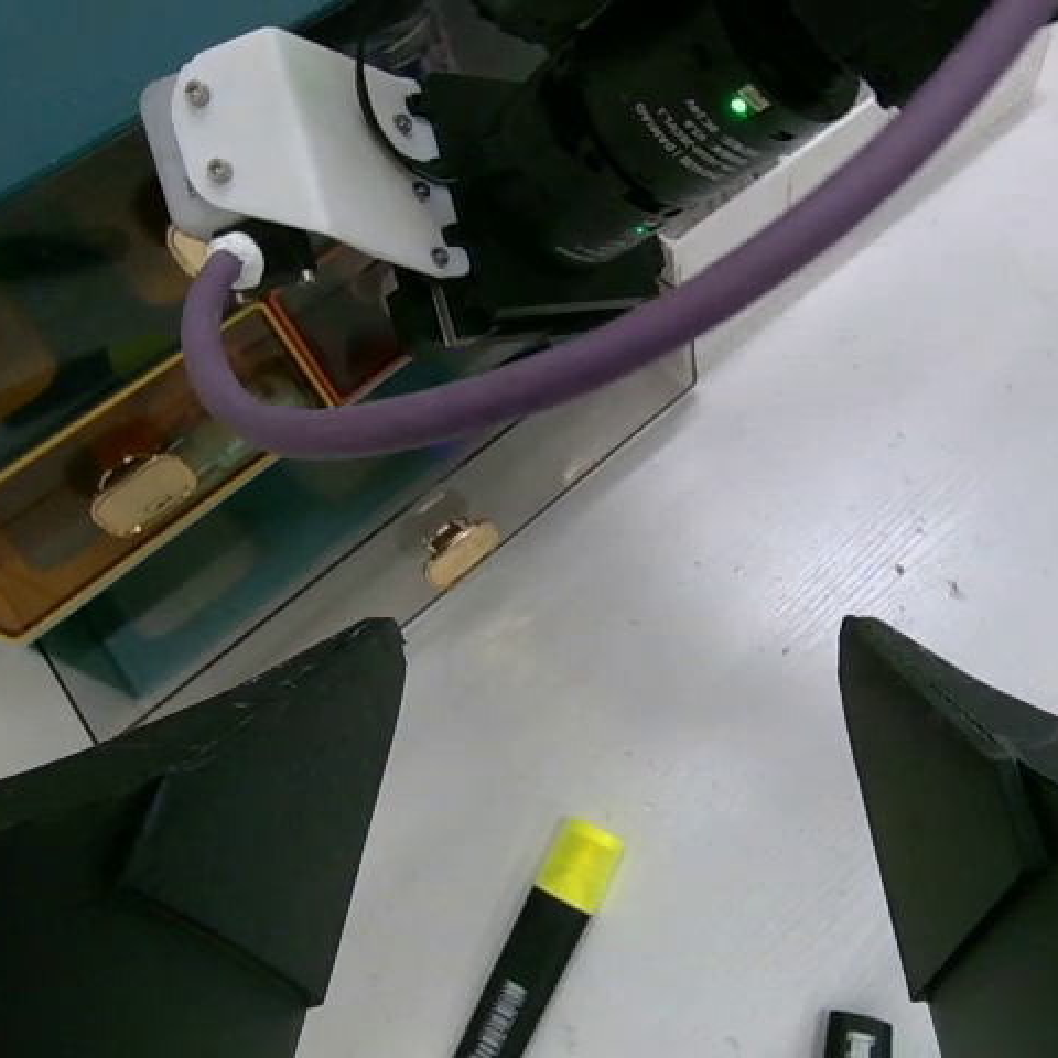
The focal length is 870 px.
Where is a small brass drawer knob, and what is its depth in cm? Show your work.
Pixel: (461, 541)
Opposite edges: (425, 573), (488, 521)
Span in the image = √((488 - 425)² + (573 - 521)²) = 82 px
Physical span ≈ 3.7 cm
Distance = focal length × physical span / span in the image = 870 × 3.7 / 82 = 39.3 cm
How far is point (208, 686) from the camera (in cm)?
42.5
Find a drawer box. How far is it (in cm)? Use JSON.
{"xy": [76, 512], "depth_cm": 33.4}
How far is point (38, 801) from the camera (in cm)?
7.2
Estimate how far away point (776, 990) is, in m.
0.337
